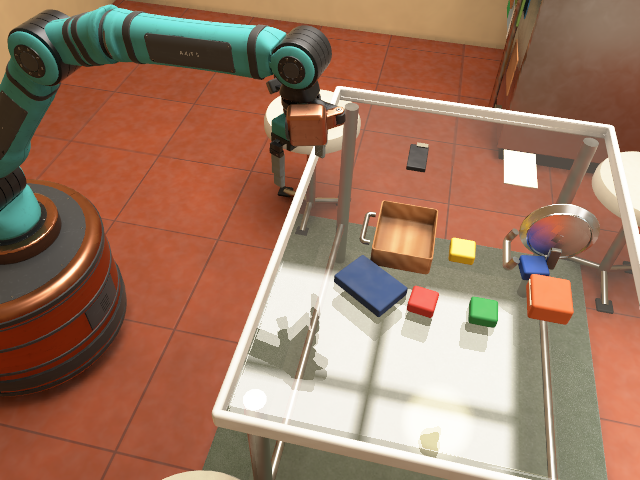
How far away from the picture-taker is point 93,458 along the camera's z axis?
168.5 centimetres

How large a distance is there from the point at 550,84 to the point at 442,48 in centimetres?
123.0

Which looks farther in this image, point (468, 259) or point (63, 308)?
point (63, 308)

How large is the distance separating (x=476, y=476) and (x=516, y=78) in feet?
6.307

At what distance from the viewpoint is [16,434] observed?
1729mm

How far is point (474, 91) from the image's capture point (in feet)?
10.342

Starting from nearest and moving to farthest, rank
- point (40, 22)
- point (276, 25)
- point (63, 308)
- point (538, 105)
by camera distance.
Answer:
point (40, 22) → point (63, 308) → point (538, 105) → point (276, 25)

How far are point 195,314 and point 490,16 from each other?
2.521 metres

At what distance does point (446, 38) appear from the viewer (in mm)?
3525

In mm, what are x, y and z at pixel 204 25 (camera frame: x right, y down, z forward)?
(-196, -364, 971)

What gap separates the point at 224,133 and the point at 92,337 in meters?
1.344

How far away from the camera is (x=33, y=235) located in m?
1.631

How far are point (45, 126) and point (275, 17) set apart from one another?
1.620 metres

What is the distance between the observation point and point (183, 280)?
7.096 feet

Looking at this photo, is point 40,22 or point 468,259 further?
point 468,259

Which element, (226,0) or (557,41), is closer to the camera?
(557,41)

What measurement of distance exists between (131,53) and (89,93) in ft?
7.313

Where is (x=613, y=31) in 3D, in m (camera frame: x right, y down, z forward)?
(1.120, -0.796, 2.185)

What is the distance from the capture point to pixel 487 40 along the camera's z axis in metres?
3.479

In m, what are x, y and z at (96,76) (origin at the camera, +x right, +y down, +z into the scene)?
(-1.228, -0.898, 3.146)

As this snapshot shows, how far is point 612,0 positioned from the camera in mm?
2110

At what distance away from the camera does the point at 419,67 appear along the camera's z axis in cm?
331.6

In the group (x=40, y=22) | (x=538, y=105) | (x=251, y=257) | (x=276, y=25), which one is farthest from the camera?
(x=276, y=25)
